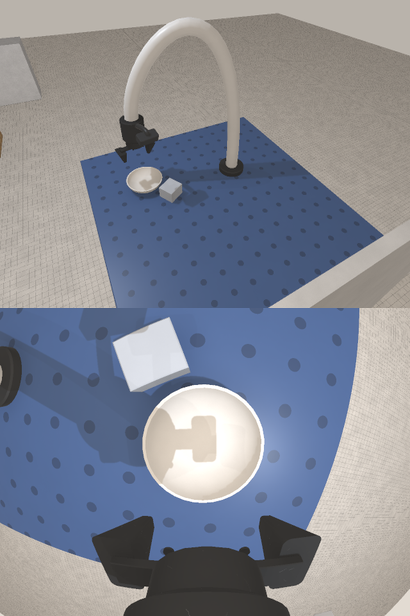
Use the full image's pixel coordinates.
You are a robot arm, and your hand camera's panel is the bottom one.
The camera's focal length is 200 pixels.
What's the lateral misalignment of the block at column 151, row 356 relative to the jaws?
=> left by 1.8 inches
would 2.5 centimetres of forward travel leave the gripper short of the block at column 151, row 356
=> yes
